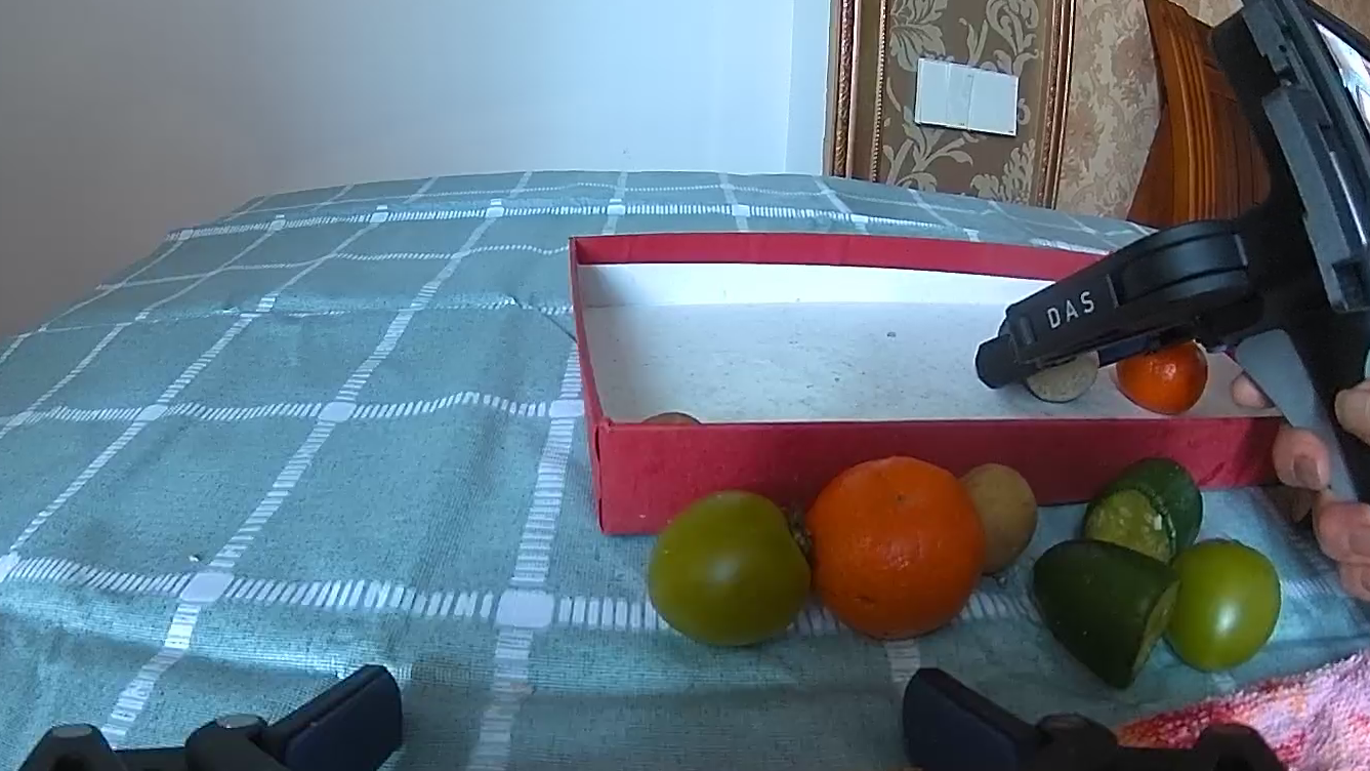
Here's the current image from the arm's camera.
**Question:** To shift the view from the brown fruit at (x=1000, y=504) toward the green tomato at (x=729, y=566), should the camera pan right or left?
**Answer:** left

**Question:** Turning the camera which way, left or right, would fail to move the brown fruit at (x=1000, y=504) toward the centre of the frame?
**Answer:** left

